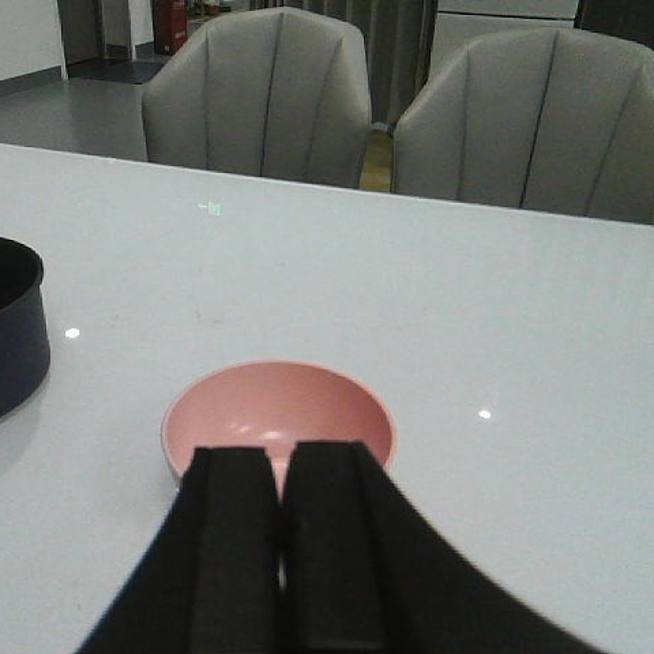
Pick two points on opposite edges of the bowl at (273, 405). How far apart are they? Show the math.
Physical size ≈ 13.3 cm
Edge pixels: (162, 425), (391, 425)
Size in pixels = 391 - 162 = 229 px
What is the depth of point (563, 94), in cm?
117.5
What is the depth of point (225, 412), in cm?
42.2
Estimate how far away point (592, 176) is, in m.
1.16
